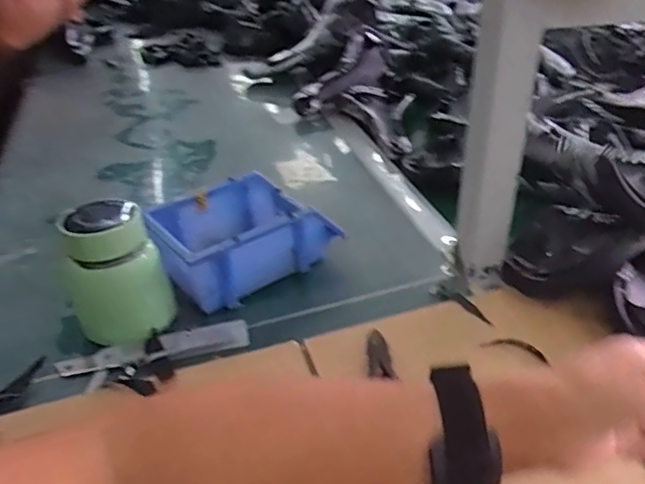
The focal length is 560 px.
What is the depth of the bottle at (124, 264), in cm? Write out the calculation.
Edge pixels: (85, 203), (139, 342)
Real size ≈ 13.6 cm
Size in pixels = √((139 − 85)² + (342 − 203)²) = 149 px
Depth = focal length × real size ÷ size in pixels = 560 × 13.6 ÷ 149 = 51.1 cm
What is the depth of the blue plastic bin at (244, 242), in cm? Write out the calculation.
Edge pixels: (173, 281), (320, 213)
Real size ≈ 17.5 cm
Size in pixels = √((320 − 173)² + (281 − 213)²) = 162 px
Depth = focal length × real size ÷ size in pixels = 560 × 17.5 ÷ 162 = 60.5 cm
